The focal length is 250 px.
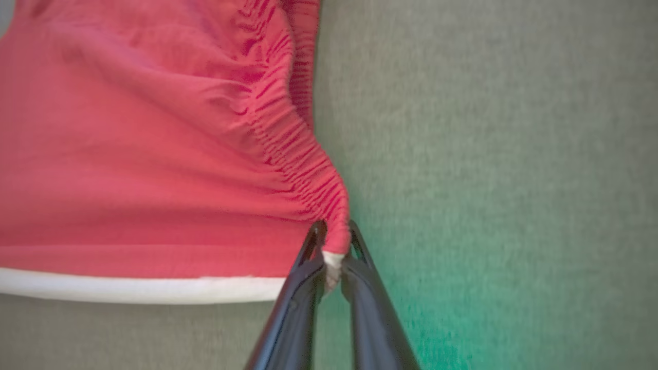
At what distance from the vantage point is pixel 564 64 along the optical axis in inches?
3.50

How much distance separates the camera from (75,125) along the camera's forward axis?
12.0 centimetres

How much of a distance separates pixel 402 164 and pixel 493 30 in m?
0.064

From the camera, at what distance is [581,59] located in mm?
88

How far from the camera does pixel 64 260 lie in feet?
0.407

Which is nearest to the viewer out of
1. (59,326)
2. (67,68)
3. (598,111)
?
(598,111)

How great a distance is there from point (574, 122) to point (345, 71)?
0.088 metres

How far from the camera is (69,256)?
0.406 ft

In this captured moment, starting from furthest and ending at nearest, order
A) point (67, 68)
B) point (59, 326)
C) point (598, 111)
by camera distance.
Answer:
point (59, 326), point (67, 68), point (598, 111)

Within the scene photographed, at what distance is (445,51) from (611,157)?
0.072 meters

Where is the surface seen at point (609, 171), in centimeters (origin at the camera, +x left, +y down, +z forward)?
(-9.9, -1.2, 8.5)

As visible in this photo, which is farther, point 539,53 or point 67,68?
point 67,68

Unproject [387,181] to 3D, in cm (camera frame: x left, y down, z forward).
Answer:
(-2.3, -0.9, 10.0)

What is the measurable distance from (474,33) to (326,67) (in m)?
0.060

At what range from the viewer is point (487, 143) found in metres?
0.093

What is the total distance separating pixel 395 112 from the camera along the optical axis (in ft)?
0.330

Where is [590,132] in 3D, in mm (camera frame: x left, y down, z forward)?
(-93, -26, 86)

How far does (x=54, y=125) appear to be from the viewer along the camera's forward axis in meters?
0.121

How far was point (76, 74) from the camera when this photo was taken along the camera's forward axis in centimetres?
12.0

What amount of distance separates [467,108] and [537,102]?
0.079 ft

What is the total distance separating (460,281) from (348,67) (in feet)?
0.324

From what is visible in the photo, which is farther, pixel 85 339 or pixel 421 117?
pixel 85 339
